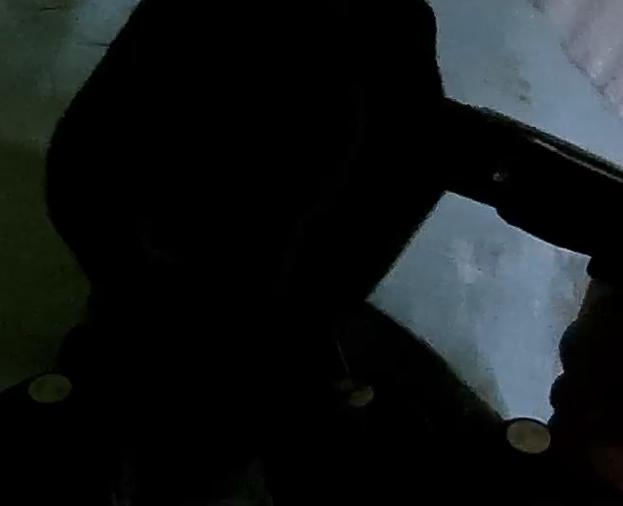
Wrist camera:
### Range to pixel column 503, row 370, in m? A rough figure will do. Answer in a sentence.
I'd estimate 0.41 metres.

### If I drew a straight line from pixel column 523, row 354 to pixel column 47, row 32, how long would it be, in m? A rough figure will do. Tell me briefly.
roughly 0.38 metres

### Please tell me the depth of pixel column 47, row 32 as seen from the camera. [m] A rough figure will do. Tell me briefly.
Roughly 0.22 metres.

